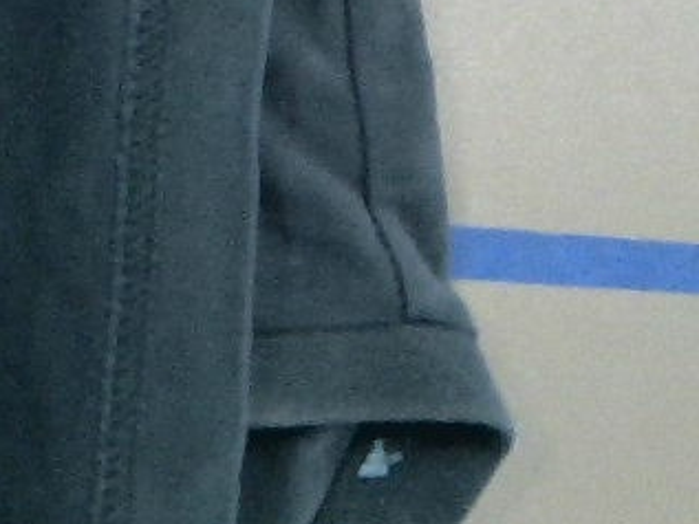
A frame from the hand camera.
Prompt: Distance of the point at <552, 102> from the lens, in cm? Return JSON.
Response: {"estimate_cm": 18.7}

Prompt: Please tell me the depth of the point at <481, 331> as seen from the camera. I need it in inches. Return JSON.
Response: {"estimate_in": 7.3}

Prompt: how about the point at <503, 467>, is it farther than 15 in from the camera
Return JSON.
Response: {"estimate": false}

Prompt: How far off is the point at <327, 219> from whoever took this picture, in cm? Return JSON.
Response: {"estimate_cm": 16.1}

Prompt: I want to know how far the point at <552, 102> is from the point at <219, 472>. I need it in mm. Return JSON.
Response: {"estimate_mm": 89}

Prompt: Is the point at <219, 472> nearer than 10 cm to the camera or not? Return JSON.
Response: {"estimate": false}

